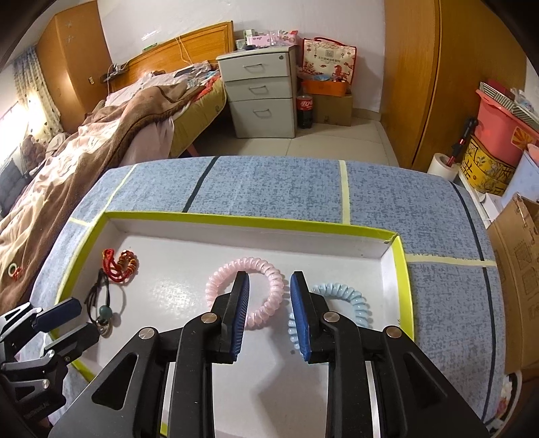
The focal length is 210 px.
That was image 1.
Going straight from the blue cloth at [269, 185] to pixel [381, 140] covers 129.5 centimeters.
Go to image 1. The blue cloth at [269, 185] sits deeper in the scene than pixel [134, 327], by 7.5 centimeters.
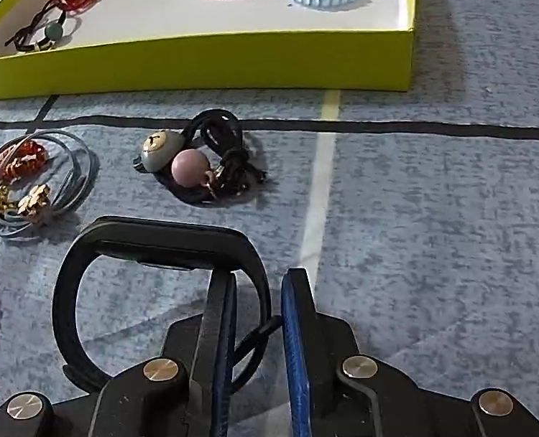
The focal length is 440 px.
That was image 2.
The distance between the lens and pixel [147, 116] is 20.0 centimeters.
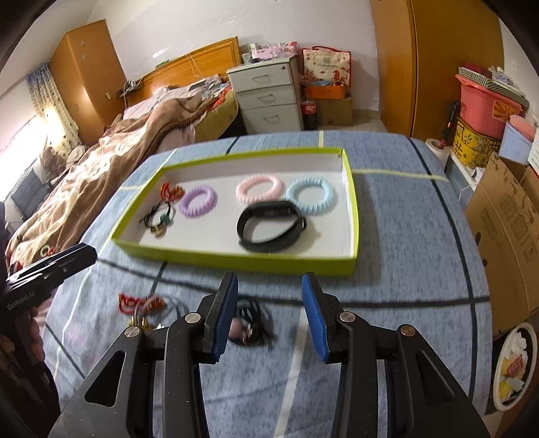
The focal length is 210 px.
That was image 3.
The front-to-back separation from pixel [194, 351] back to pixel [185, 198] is 20.2 centimeters.
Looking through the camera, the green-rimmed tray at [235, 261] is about 16.6 centimeters away.
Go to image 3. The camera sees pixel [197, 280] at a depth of 18.6 centimeters.
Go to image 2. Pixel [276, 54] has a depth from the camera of 17.8 centimeters.
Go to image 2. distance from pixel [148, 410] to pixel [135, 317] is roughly 8.0 centimeters
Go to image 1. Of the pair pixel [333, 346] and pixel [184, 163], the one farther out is pixel [184, 163].
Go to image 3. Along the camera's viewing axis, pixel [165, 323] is 16.0 centimeters out.
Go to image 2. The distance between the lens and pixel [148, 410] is 7.1 centimeters.
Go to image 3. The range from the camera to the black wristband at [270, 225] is 20.9 centimeters.
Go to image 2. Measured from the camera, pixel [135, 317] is 14.7 centimeters away.
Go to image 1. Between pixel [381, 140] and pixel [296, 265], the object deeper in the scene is pixel [381, 140].
